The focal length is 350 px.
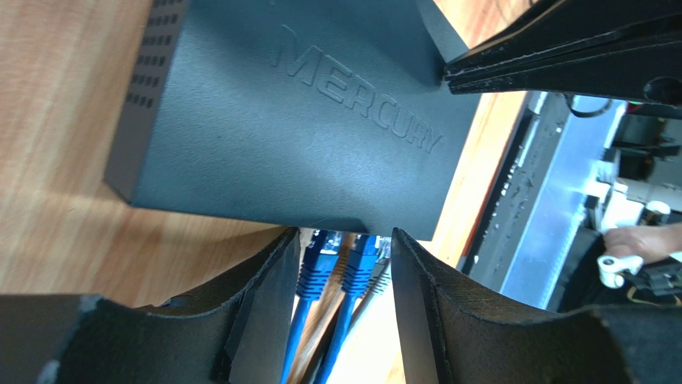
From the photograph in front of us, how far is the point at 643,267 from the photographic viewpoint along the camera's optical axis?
30.14 inches

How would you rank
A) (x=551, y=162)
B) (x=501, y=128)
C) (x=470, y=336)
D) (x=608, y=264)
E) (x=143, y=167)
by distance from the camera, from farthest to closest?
(x=608, y=264), (x=551, y=162), (x=501, y=128), (x=143, y=167), (x=470, y=336)

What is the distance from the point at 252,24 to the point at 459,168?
0.660 ft

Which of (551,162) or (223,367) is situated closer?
(223,367)

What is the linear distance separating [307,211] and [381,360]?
18.1cm

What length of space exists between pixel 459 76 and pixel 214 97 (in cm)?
10.6

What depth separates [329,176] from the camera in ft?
0.402

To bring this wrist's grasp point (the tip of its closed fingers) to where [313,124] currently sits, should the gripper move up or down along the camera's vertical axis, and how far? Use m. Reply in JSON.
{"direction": "up", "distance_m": 0.042}

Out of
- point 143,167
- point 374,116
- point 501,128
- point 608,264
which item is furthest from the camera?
point 608,264

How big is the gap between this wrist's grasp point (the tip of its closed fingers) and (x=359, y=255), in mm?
22

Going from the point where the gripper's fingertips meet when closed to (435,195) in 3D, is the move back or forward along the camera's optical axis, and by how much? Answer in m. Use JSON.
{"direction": "forward", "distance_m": 0.036}

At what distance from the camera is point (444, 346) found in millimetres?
66

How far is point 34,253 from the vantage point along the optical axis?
8.8 cm

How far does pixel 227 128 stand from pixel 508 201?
0.333 metres

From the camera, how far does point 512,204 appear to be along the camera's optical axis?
0.368 meters

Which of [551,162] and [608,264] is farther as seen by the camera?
[608,264]

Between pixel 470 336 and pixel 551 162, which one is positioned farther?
pixel 551 162

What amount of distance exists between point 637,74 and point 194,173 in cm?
12.4

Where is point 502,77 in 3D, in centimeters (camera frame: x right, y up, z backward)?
(6.0, 4.5, -13.2)

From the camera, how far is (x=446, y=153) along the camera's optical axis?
182mm

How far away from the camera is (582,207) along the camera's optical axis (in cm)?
73.9

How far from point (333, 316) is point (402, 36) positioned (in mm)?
139

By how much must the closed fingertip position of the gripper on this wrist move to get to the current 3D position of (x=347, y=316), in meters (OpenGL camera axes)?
(0.001, -0.041, -0.024)

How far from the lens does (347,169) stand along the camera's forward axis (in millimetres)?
128

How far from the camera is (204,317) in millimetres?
56

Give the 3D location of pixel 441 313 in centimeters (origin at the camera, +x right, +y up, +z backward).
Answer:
(2.0, -2.5, -7.2)

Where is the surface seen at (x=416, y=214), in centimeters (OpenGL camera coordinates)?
(3.6, -1.0, -17.6)
